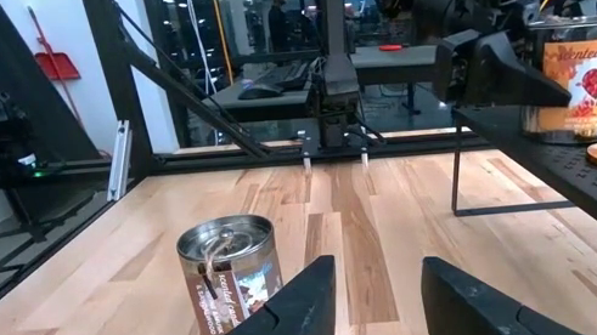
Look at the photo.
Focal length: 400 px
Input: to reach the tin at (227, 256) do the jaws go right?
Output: No
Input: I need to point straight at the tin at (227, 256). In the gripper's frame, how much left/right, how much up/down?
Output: Left: 94 mm, down: 81 mm
